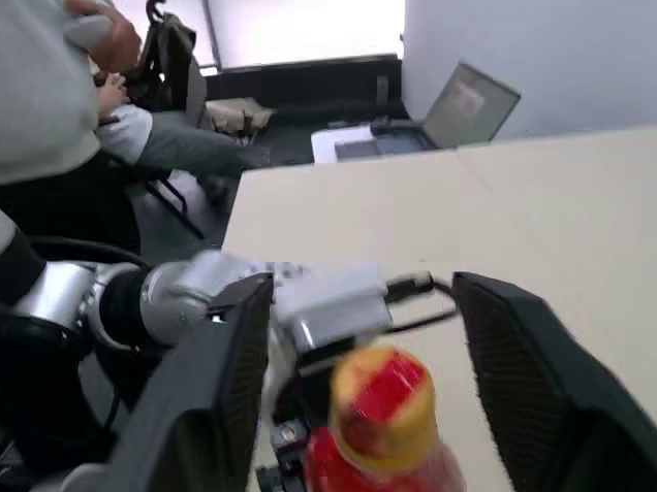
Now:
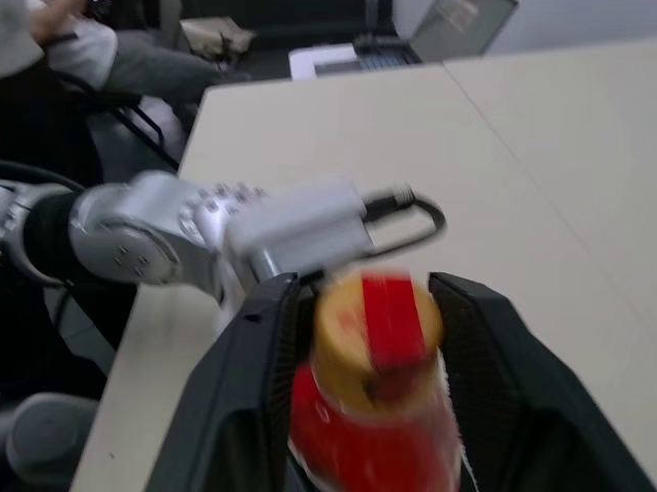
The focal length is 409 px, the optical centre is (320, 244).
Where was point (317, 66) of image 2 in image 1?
[337, 146]
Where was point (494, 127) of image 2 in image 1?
[509, 211]
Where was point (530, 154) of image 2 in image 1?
[545, 237]
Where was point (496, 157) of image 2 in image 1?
[513, 240]
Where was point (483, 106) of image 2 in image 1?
[497, 191]
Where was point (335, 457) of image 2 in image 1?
out of view
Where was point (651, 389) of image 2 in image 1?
out of view
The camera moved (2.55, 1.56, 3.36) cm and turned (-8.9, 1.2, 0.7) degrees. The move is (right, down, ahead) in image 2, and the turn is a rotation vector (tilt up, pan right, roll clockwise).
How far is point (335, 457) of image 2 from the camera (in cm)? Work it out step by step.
Same point in image 1: out of view, so can't triangulate
Estimated depth ≈ 10.4 cm
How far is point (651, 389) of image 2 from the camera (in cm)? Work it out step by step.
Same point in image 1: out of view, so can't triangulate
Estimated depth ≈ 26.6 cm
